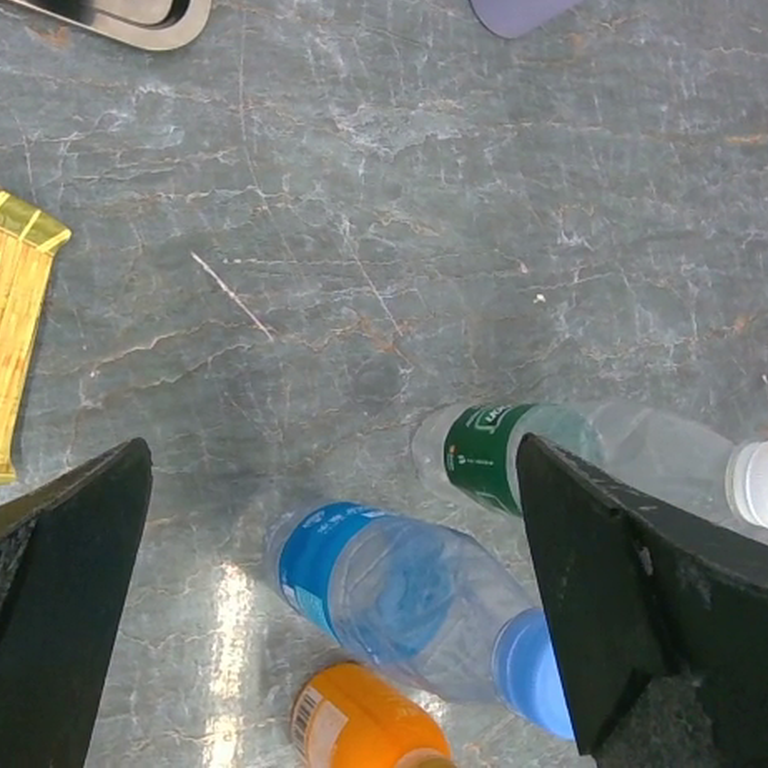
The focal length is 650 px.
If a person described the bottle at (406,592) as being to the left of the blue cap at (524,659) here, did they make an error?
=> no
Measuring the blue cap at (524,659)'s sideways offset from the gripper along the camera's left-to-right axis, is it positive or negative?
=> positive
